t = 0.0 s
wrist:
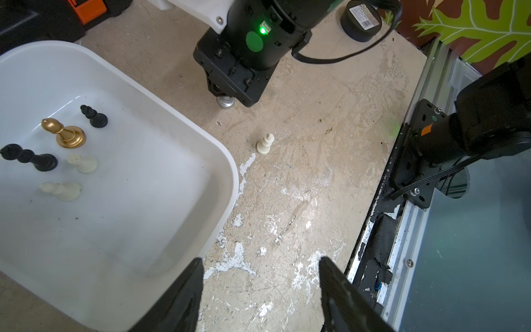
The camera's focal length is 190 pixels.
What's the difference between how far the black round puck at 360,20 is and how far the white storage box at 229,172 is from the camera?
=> 177 millimeters more distance.
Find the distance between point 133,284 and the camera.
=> Around 185 millimeters.
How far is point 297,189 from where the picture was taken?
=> Around 266 millimeters.
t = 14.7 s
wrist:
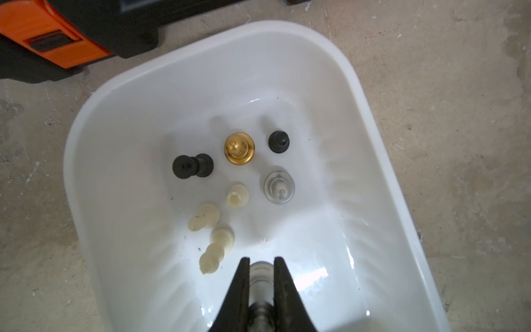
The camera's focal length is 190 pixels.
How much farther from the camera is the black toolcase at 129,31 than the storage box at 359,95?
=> I'd say 37 millimeters.
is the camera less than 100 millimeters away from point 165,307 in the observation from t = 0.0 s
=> yes
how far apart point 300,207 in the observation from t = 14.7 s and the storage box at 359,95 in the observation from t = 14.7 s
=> 93 millimeters
